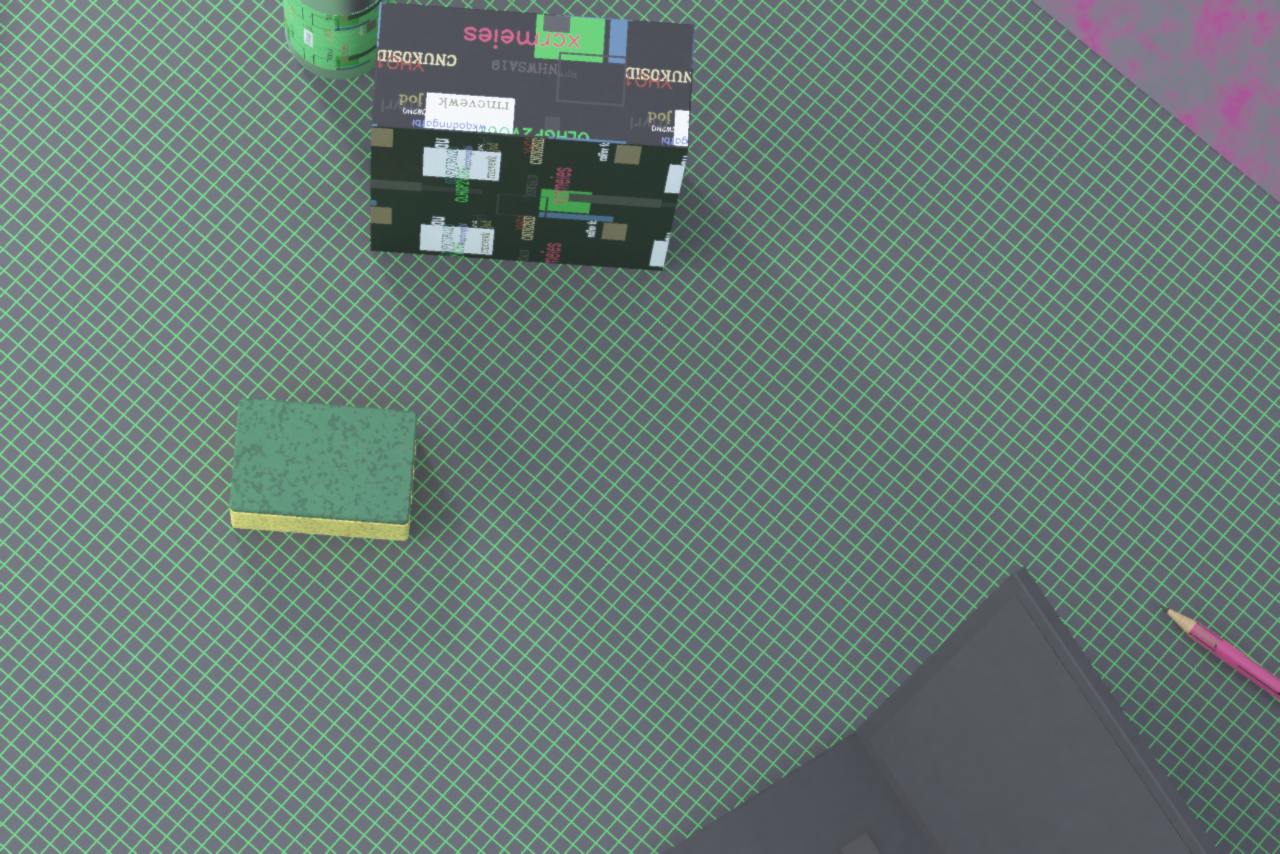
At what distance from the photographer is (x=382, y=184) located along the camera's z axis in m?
2.25

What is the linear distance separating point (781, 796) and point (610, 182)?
0.33 metres

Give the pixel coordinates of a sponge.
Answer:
[323, 469]

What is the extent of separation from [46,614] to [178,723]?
9.1cm

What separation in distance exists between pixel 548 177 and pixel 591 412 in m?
0.17

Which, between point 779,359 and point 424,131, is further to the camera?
point 779,359

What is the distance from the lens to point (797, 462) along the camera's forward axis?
7.697ft

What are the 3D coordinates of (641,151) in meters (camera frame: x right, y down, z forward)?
(0.001, -0.137, 2.184)

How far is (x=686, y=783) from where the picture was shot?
2.30 metres

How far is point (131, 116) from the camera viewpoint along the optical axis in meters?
2.38

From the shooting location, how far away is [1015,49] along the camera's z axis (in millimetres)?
2417

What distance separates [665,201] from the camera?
7.404 ft

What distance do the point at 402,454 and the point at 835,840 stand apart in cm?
30.1

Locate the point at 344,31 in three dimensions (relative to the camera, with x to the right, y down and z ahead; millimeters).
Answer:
(-156, -208, 2318)

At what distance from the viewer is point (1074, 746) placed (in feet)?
6.98

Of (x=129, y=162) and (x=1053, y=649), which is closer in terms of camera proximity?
(x=1053, y=649)

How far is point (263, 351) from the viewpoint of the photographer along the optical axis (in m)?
2.35
